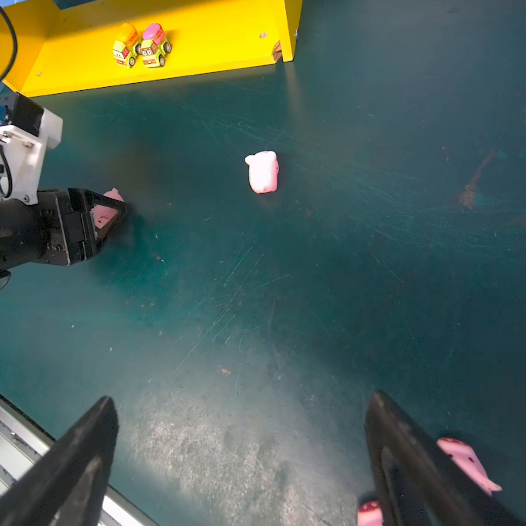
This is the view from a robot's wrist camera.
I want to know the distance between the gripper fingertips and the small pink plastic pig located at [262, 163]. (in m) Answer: approx. 0.246 m
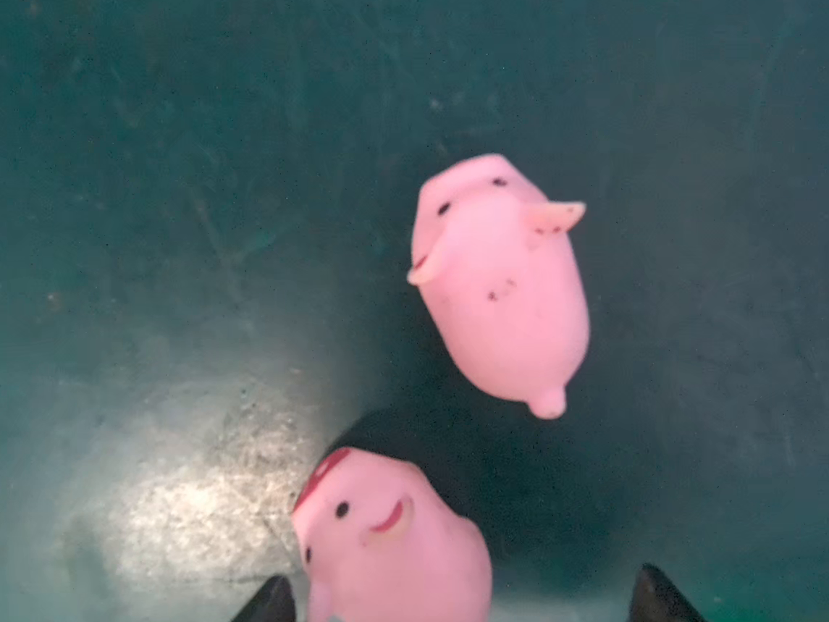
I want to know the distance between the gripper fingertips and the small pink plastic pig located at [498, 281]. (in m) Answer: approx. 0.059 m
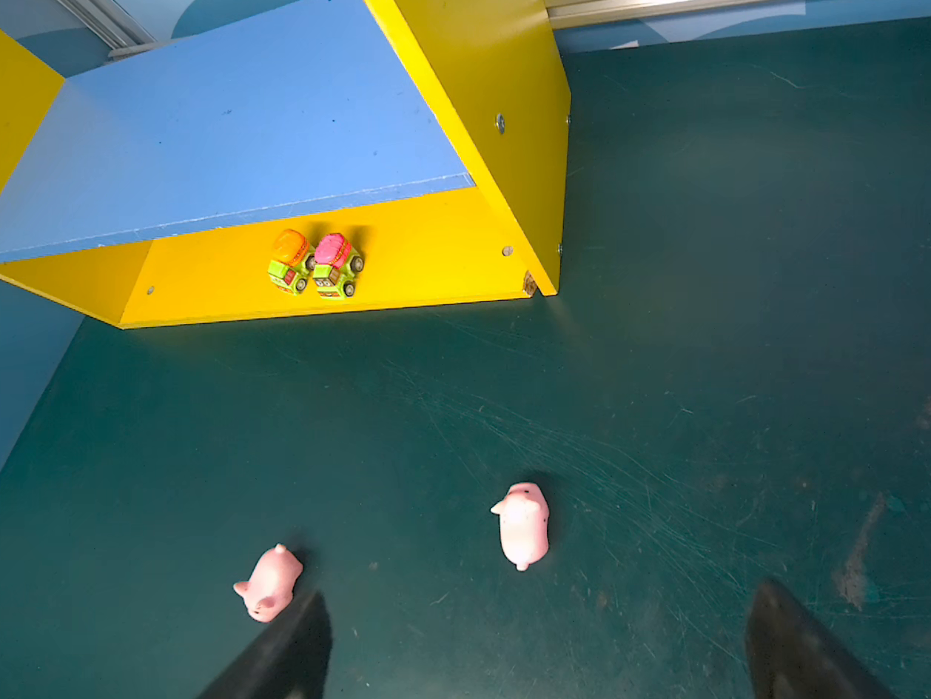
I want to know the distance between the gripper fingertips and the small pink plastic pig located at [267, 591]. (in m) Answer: approx. 0.337 m
